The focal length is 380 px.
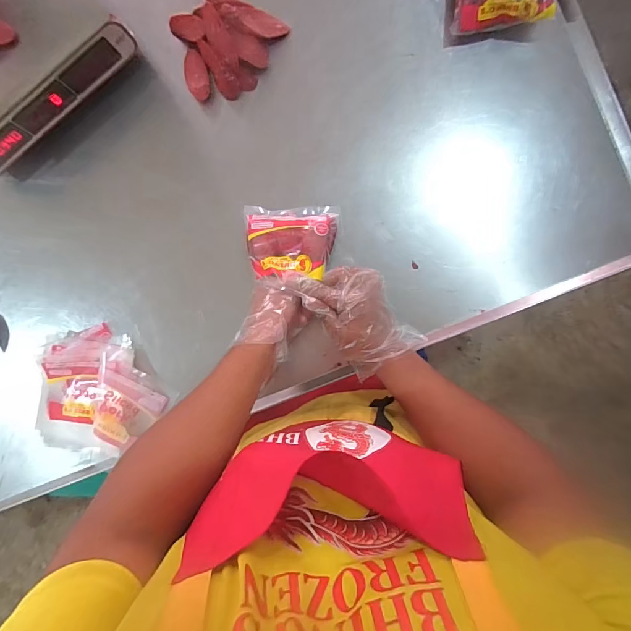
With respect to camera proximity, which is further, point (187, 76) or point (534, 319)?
point (534, 319)

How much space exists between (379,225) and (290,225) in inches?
5.57

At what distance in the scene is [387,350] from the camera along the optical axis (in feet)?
1.751

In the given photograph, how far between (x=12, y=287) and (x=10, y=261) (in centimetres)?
4.6

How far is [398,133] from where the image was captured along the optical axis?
1.950 feet

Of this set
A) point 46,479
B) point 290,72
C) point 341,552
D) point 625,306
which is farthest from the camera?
point 625,306

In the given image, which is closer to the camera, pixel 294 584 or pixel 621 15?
pixel 294 584

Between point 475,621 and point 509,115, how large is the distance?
2.053 feet

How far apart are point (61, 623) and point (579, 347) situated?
152.9 cm

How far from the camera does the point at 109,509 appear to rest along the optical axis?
366 millimetres

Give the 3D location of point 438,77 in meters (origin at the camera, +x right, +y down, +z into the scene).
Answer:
(0.189, -0.366, 0.584)

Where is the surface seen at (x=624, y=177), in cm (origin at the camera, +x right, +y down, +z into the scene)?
(45.8, -20.5, 55.5)

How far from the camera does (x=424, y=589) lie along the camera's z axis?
0.232 metres

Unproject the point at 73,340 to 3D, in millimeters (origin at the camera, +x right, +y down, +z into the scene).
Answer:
(-410, 43, 663)

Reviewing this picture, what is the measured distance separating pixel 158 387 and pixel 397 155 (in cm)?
54.7

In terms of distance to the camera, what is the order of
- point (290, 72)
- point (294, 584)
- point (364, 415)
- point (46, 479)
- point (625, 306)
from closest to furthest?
point (294, 584)
point (364, 415)
point (290, 72)
point (46, 479)
point (625, 306)

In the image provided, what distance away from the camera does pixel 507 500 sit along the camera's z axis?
1.337 ft

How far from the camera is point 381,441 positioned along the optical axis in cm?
38.3

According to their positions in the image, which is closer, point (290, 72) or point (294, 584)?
point (294, 584)

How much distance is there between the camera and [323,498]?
12.84 inches

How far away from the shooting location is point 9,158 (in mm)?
636

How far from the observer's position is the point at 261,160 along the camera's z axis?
0.641 meters

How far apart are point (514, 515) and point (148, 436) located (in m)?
0.402
